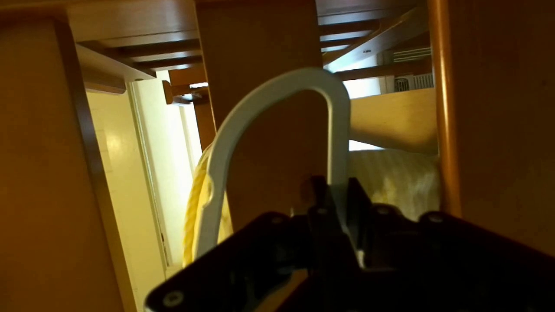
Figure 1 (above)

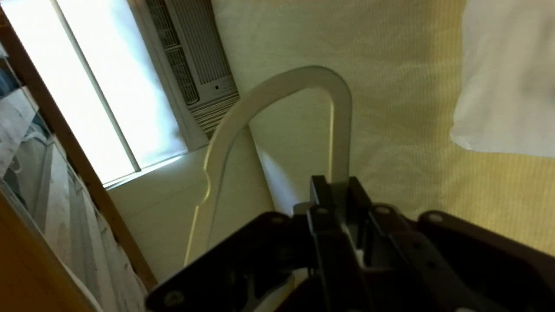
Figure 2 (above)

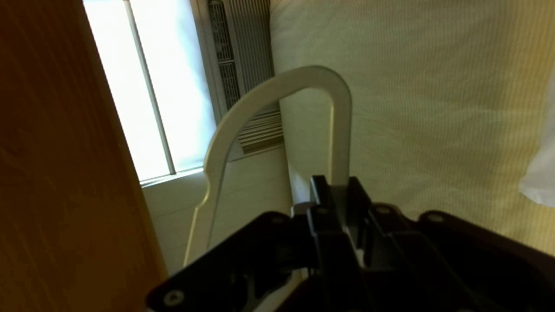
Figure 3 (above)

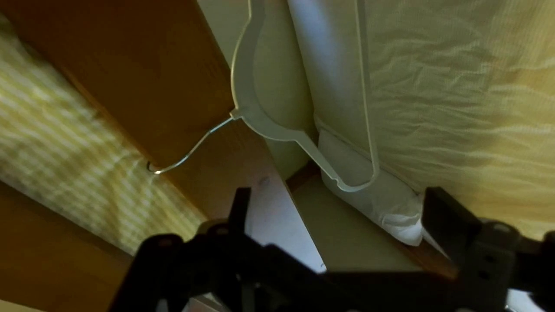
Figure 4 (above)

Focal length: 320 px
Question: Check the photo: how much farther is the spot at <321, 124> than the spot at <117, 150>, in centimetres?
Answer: 174.8cm

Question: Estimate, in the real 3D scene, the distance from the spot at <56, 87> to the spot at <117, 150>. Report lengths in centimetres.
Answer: 6.6cm

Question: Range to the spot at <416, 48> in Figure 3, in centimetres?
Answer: 68.4cm

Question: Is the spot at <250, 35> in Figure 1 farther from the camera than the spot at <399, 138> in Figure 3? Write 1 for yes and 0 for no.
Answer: 0

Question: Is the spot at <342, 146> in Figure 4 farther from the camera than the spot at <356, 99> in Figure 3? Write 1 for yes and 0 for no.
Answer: 1

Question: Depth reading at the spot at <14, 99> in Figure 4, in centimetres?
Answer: 18.5cm

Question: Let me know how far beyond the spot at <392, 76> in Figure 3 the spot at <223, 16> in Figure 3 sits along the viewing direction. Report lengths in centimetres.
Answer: 45.5cm

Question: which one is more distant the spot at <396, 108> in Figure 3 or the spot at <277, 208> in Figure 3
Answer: the spot at <277, 208> in Figure 3

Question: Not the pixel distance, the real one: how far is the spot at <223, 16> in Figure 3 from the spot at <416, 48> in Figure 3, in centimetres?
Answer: 80.1cm

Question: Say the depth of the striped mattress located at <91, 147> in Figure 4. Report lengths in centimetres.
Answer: 23.7cm

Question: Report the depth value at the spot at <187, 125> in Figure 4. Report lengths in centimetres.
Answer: 26.3cm

